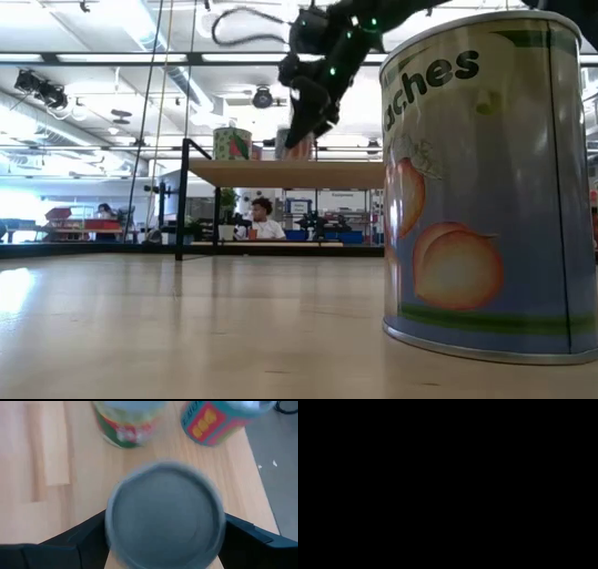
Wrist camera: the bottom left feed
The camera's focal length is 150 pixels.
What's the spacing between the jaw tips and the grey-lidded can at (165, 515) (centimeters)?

2.3 centimeters.

